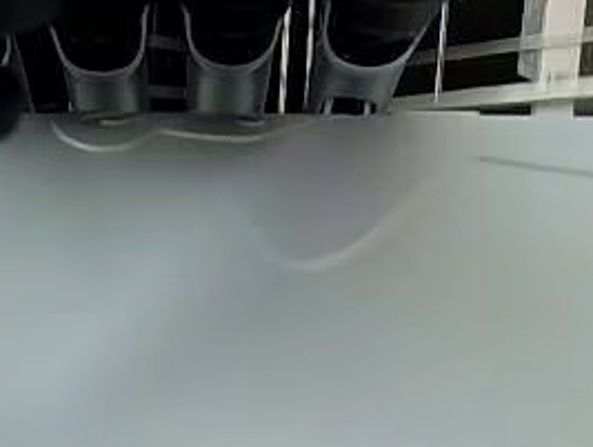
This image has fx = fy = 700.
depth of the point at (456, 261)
~0.111 m
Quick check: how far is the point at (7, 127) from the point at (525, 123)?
~0.084 m
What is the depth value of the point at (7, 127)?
~0.066 m
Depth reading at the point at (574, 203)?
~0.115 m
